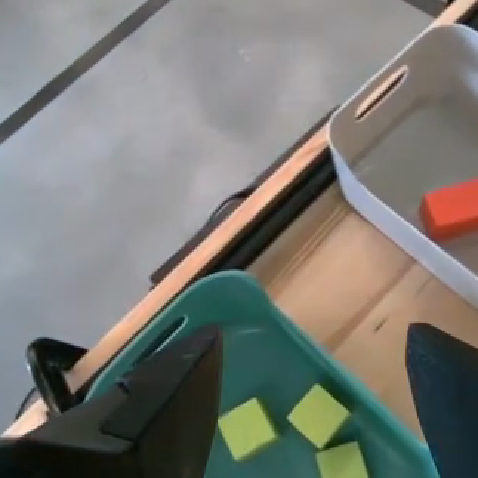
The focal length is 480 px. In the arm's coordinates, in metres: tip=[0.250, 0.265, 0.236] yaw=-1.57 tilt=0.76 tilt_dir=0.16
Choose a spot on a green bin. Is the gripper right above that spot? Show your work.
Green bin: pixel (247, 363)
Going straight down, the gripper lands at: (351, 426)
Gap right in the picture ≈ -0.073 m
Gap up in the picture ≈ 0.045 m
Picture right, in the arm's axes = (cos(yaw), sin(yaw)) = (cos(-1.57), sin(-1.57)) = (0.001, -1.000)
Picture up, in the arm's axes = (-sin(yaw), cos(yaw)) = (1.000, 0.001)
Move = gap right × picture right + gap up × picture up = -0.073 × (0.001, -1.000) + 0.045 × (1.000, 0.001) = (0.045, 0.073) m
Target = tip + move = (0.250, 0.265) + (0.045, 0.073) = (0.295, 0.338) m
Distance to move = √(0.045² + 0.073²) = 0.086 m
Lined up (within 0.02 m)? 0.086 ≥ 0.02, so no
